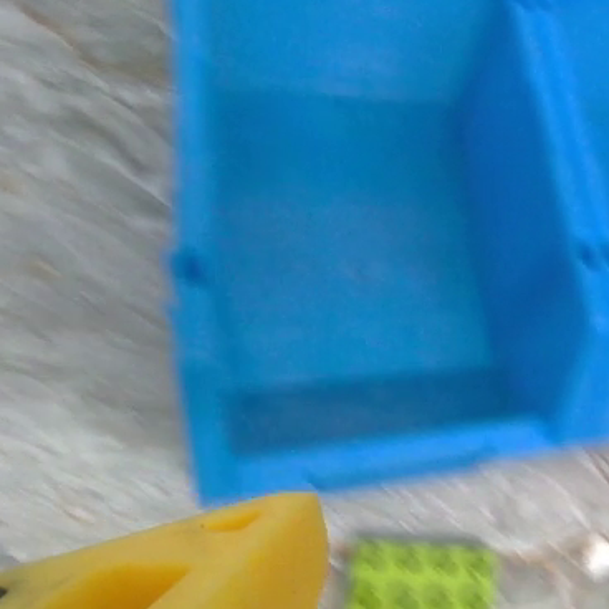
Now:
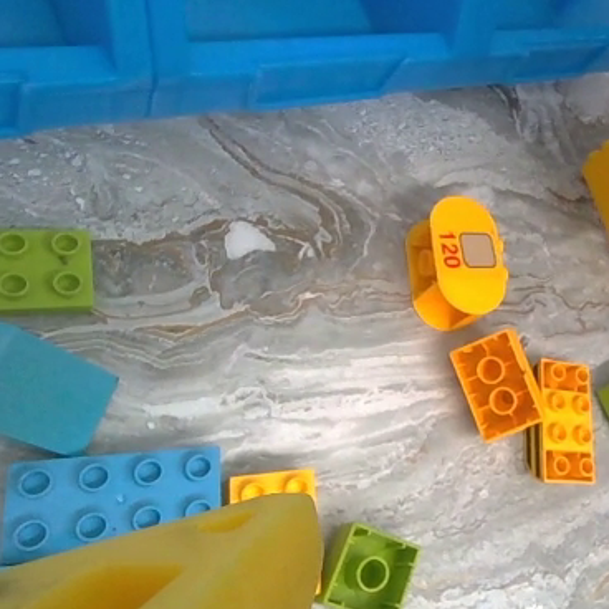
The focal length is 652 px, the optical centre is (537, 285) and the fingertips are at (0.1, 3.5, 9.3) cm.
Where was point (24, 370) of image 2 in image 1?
out of view
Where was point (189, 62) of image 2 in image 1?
[608, 431]
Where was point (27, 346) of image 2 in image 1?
out of view
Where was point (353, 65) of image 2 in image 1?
out of view
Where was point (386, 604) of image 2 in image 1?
out of view
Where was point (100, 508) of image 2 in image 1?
out of view
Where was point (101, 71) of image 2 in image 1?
[542, 439]
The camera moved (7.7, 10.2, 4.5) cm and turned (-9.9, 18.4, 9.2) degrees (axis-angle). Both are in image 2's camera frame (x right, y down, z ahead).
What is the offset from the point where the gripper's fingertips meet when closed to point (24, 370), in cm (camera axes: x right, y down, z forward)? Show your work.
In image 1: out of view, so can't triangulate
Depth by eye ≈ 20.9 cm
Right of the camera ≈ -16.7 cm
Down from the camera ≈ 2.8 cm
Offset = (right, down, depth) − fingertips = (-16.7, 2.8, 20.9) − (0.1, 3.5, 9.3) = (-16.8, -0.7, 11.6) cm
Between the fingers? no
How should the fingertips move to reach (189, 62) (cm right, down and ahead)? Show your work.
In image 1: (608, 431)
Lens distortion: small
Corrected for the turn = (608, 431) rotated by (9.9, -18.4, -9.2) degrees = (411, 320)
Disparity in y = 320 − 62 = 258 px
Pixels from centre = 320 − 285 = 35 px
Depth = (focal length × move down − pixels from centre × move ahead) / disparity = (652 × 10.2 − 35 × 4.5) / 258 = (6650.4 − 157.5) / 258 = 6492.9 / 258 = 25.2 cm
Right of the camera ≈ -13.6 cm
Down from the camera ≈ -8.8 cm
Offset = (right, down, depth) − fingertips = (-13.6, -8.8, 25.2) − (0.1, 3.5, 9.3) = (-13.7, -12.3, 15.9) cm
Between the fingers? no
